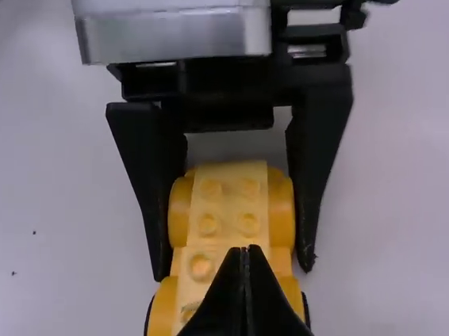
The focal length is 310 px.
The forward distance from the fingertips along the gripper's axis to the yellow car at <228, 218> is 0.030 m.
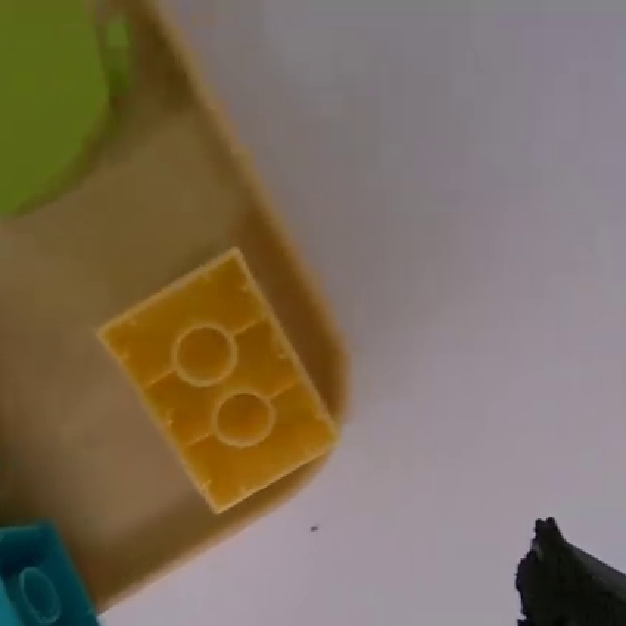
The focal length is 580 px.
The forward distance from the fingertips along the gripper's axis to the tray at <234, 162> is 0.063 m.
